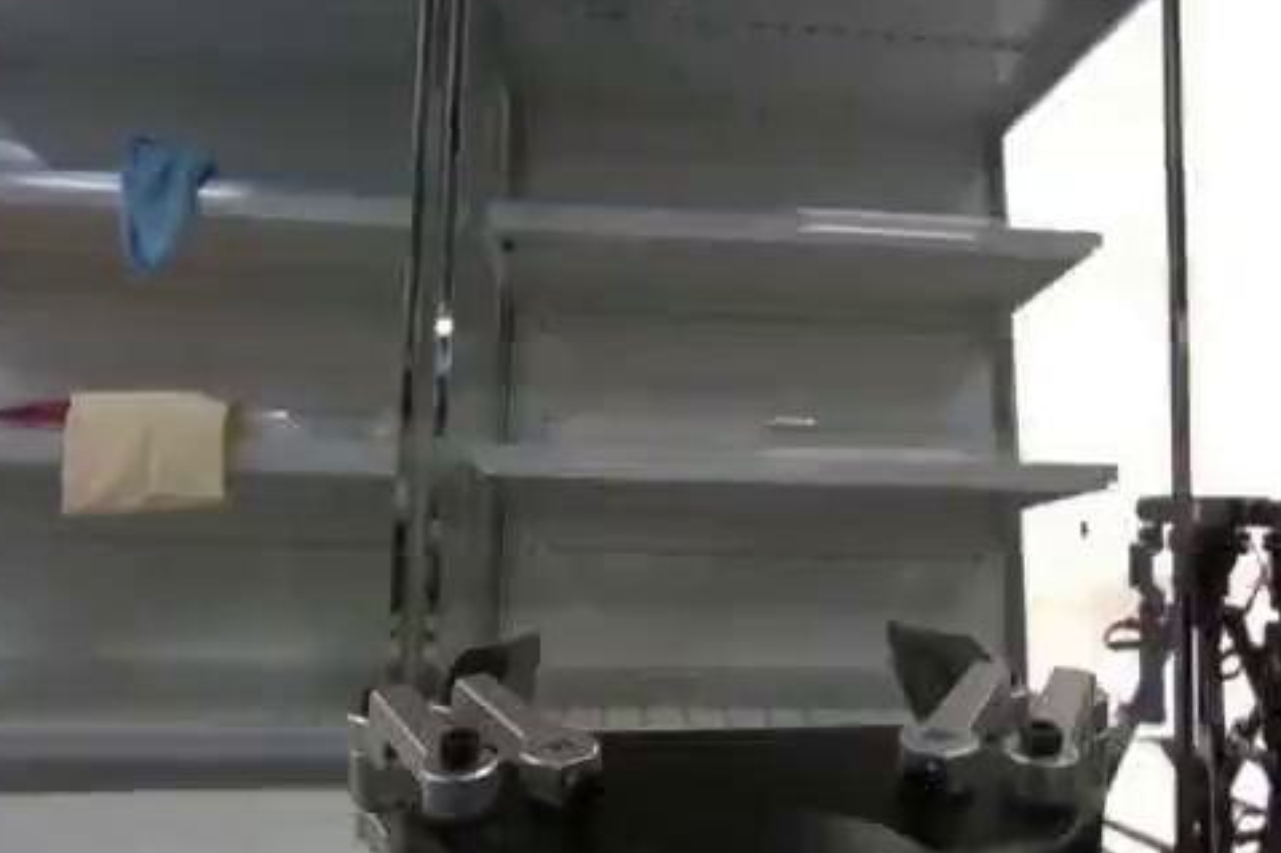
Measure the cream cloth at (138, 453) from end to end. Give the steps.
Real span ≈ 19.7 cm
Edges: (62, 453), (225, 453)
Span in pixels = 225 − 62 = 163 px
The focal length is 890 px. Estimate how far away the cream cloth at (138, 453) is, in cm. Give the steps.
Distance = focal length × real span / span in pixels = 890 × 19.7 / 163 = 107.6 cm
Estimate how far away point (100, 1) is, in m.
1.37
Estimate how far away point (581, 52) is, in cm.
145.5
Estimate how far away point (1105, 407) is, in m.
1.69
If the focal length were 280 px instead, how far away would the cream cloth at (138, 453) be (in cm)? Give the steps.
Distance = focal length × real span / span in pixels = 280 × 19.7 / 163 = 33.8 cm
